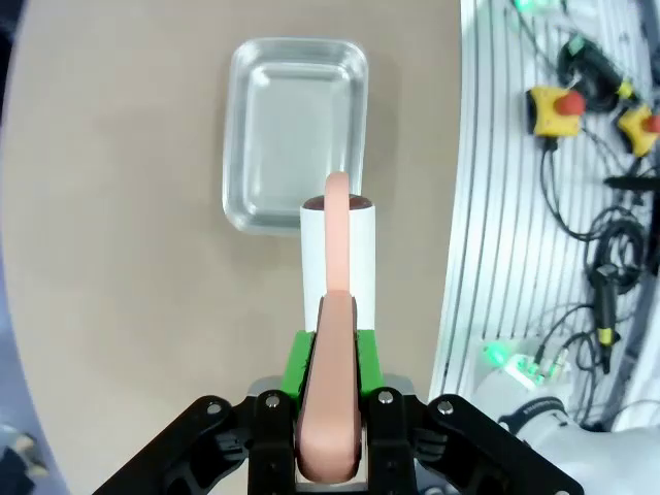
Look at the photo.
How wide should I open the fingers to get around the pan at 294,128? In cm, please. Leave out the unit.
13.0
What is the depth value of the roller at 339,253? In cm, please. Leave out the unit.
17.6
